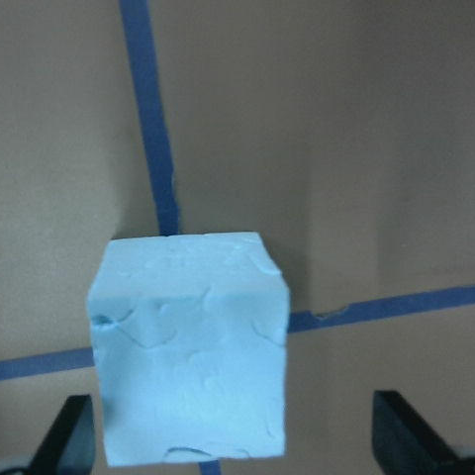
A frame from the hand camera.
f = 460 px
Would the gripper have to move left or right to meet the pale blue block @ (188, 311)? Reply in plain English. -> With the gripper as reference, the pale blue block @ (188, 311) sits to the left.
